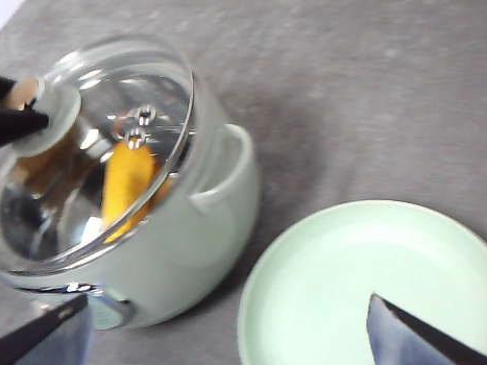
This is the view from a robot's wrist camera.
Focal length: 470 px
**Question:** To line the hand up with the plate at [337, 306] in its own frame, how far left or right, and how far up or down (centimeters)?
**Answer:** The in-plane displacement from the gripper axis to the plate at [337, 306] amounts to 8.7 centimeters to the right and 13.5 centimeters down.

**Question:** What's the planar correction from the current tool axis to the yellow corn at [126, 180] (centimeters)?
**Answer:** In the end effector's frame, pointing the fingers straight at the yellow corn at [126, 180] calls for a shift of 9.7 centimeters to the left and 5.8 centimeters down.

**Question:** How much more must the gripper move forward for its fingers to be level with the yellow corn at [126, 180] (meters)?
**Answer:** Something like 0.311 meters.

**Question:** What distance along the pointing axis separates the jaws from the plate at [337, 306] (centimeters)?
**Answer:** The plate at [337, 306] is 21.5 centimeters ahead.

